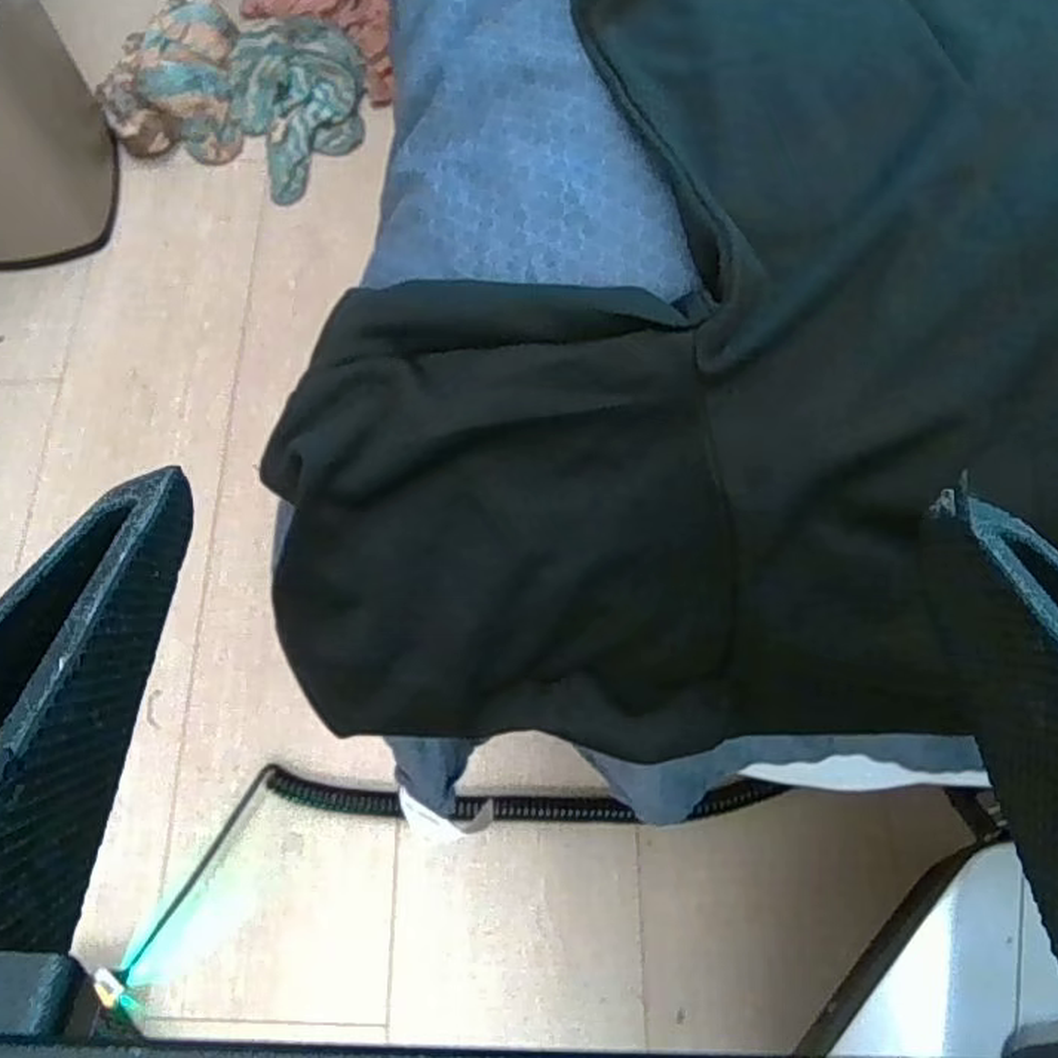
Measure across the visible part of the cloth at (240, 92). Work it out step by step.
Actual span ≈ 31.4 cm
Endpoints: (124, 52), (362, 134)
Span in the image = √((362 − 124)² + (134 − 52)²) = 252 px
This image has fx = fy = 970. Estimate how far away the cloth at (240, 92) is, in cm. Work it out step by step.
Depth = focal length × actual span ÷ span in the image = 970 × 31.4 ÷ 252 = 120.9 cm
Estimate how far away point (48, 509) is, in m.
1.030
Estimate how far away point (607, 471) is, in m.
0.301
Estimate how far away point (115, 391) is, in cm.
107.8
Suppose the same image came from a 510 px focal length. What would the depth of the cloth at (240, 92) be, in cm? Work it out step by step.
Depth = focal length × actual span ÷ span in the image = 510 × 31.4 ÷ 252 = 63.5 cm
